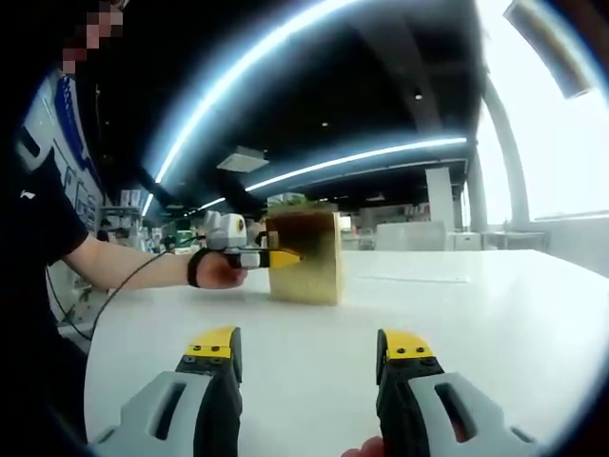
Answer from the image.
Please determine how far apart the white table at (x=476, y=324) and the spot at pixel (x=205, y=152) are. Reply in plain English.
The vector from the white table at (x=476, y=324) to the spot at pixel (x=205, y=152) has a length of 4442 mm.
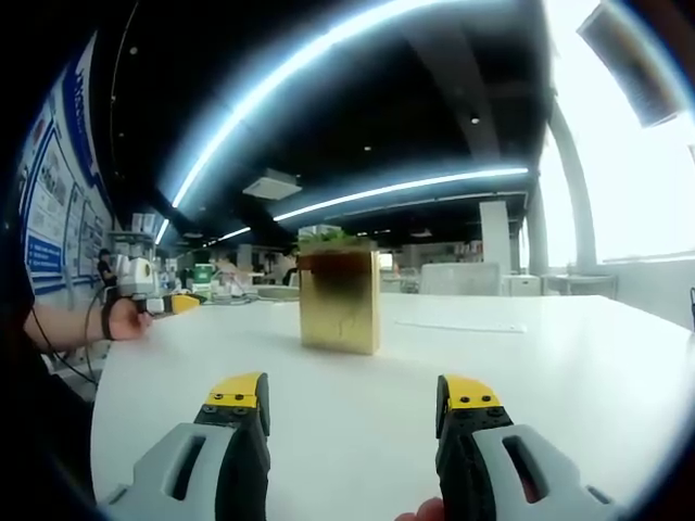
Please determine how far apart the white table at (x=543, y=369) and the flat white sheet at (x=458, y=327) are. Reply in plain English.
The vector from the white table at (x=543, y=369) to the flat white sheet at (x=458, y=327) has a length of 262 mm.
